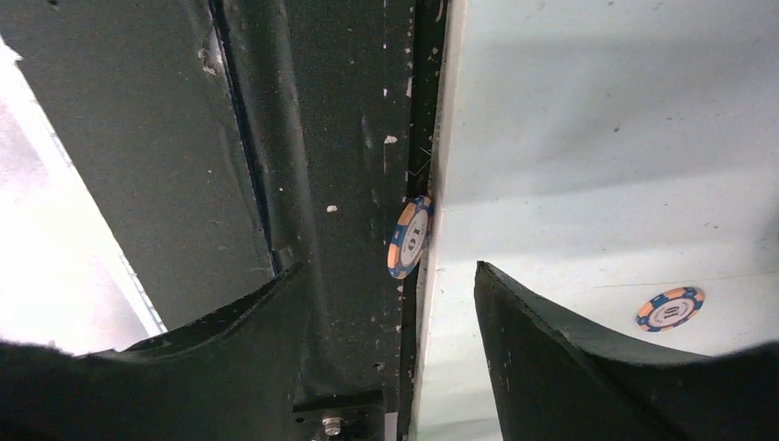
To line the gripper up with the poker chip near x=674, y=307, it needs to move 17.6 centimetres right.
